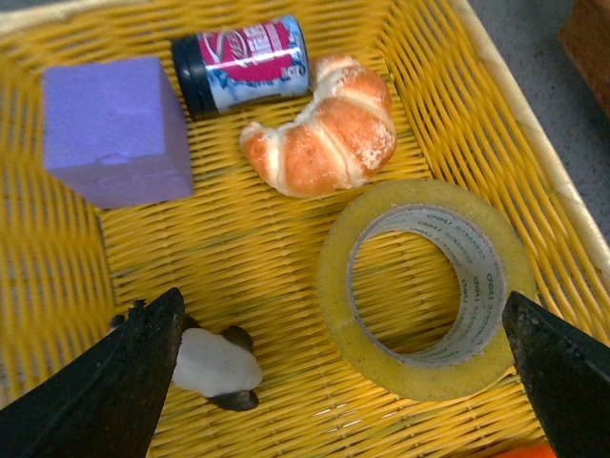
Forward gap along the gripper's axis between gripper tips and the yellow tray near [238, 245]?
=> 12.3 cm.
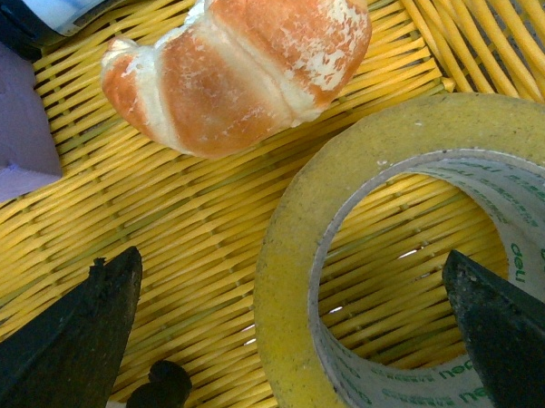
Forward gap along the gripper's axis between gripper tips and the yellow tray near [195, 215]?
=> 4.4 cm.
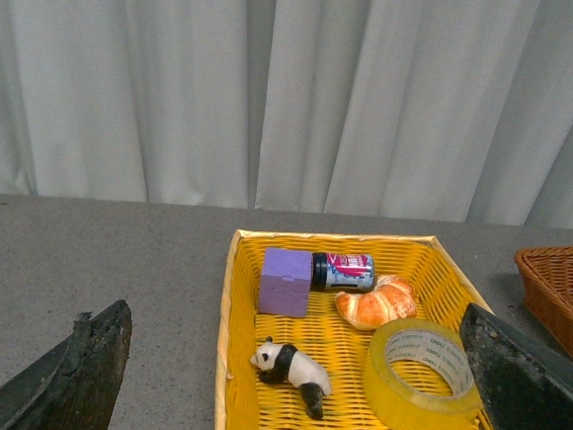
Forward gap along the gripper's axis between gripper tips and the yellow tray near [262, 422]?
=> 15.3 cm.
